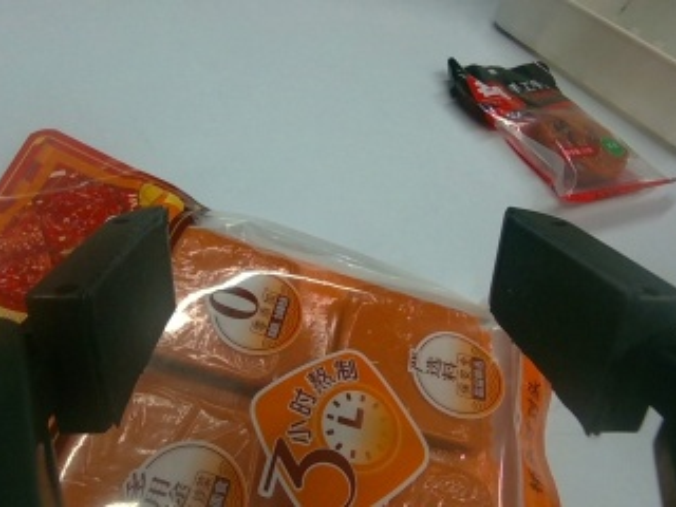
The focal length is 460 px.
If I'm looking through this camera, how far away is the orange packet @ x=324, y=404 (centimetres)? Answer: 15.8
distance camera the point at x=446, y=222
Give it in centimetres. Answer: 25.8
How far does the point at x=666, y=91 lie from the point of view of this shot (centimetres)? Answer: 34.7
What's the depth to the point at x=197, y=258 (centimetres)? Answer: 18.1
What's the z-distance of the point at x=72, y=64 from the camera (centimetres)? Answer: 26.0
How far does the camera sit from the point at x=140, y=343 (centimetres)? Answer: 8.5
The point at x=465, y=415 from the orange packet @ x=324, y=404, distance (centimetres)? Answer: 5.2
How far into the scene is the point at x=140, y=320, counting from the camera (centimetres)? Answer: 8.5
